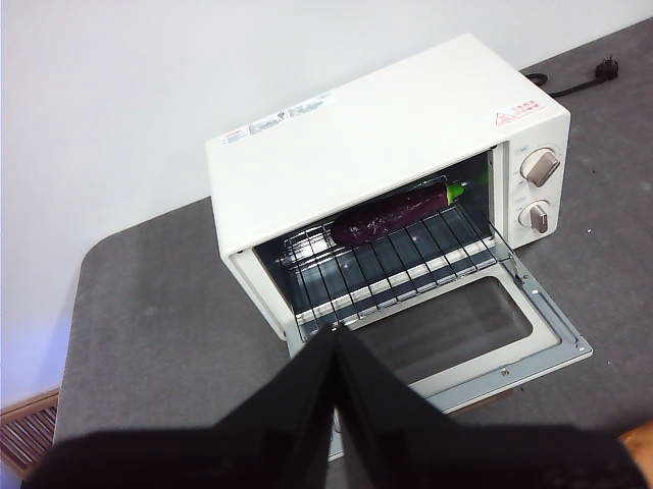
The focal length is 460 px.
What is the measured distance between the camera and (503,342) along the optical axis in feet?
1.72

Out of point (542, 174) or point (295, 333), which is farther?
point (295, 333)

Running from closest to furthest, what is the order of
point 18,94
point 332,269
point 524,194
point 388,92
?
point 524,194, point 388,92, point 332,269, point 18,94

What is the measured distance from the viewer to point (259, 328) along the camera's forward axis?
63.0 centimetres

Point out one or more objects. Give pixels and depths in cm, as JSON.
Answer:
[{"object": "open door", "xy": [459, 337], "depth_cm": 54.3}, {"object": "eggplant", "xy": [392, 216], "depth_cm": 53.8}]

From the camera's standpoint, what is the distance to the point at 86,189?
31.19 inches

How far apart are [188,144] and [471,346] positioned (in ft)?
1.82

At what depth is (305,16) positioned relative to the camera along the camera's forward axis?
0.69 metres

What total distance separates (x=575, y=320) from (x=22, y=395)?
47.58 inches

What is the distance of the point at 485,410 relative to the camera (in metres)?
0.48

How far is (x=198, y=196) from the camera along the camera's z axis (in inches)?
33.87

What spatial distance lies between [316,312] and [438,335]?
14.8 centimetres

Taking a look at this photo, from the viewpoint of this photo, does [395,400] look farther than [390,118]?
No

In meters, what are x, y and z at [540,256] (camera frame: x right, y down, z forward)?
(0.258, 0.013, 0.584)

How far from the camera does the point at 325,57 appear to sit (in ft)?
2.43

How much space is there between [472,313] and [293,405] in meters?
0.51

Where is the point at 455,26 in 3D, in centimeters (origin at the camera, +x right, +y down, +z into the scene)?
(19.8, -35.8, 76.2)

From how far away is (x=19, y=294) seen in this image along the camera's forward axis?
0.91 m
